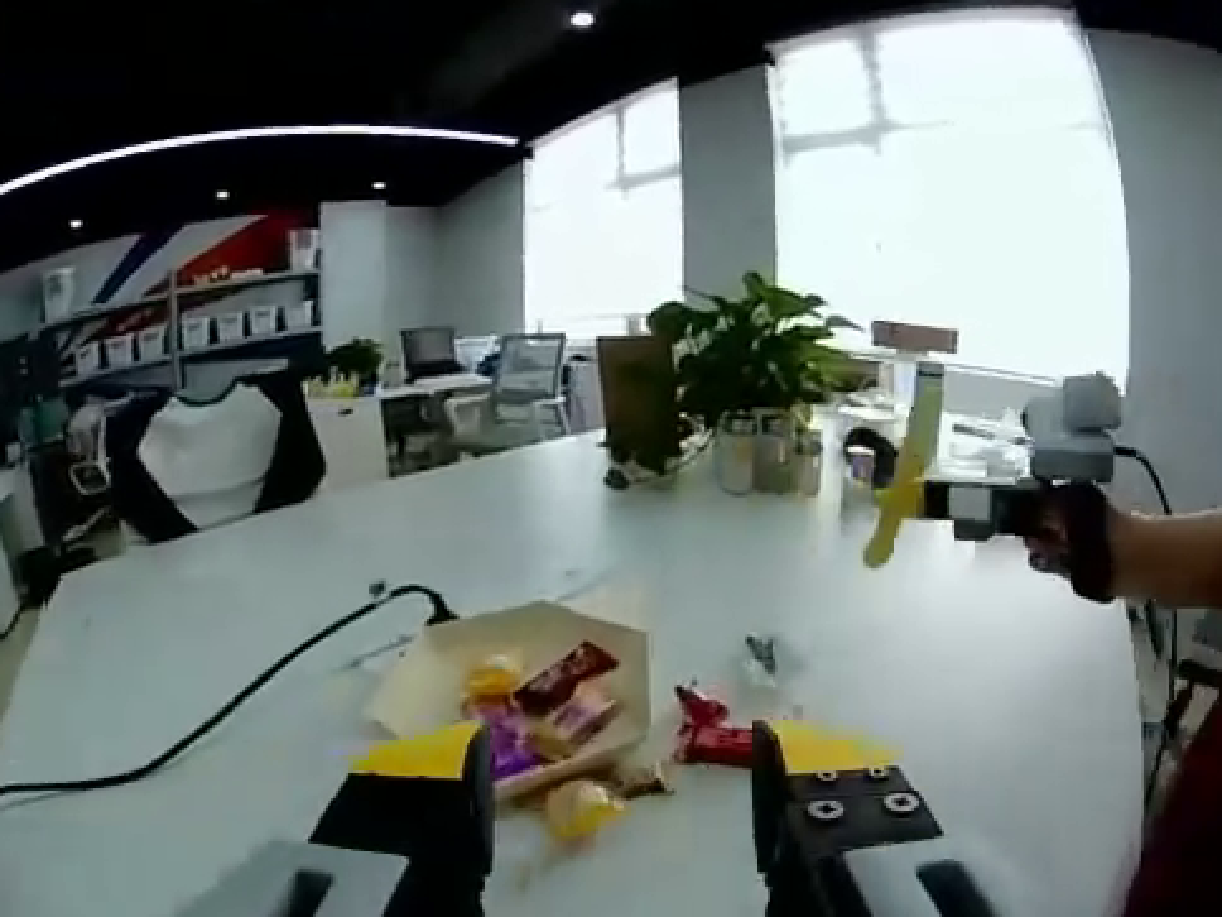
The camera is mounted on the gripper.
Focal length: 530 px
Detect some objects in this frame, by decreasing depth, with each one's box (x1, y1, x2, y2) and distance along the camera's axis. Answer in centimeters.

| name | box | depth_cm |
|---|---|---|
| white storage bin | [179, 313, 212, 351] | 319.2 |
| gray mesh office chair | [444, 333, 571, 455] | 277.0 |
| green potted plant | [326, 336, 384, 392] | 275.9 |
| glass jar | [712, 414, 757, 495] | 84.0 |
| glass jar | [755, 412, 795, 493] | 83.1 |
| green potted plant | [649, 273, 858, 429] | 83.0 |
| black white office chair | [106, 371, 326, 543] | 73.7 |
| beige paper tray | [369, 591, 651, 801] | 36.8 |
| purple wrapped candy | [487, 717, 545, 781] | 30.3 |
| yellow wrapped candy | [545, 781, 626, 844] | 25.2 |

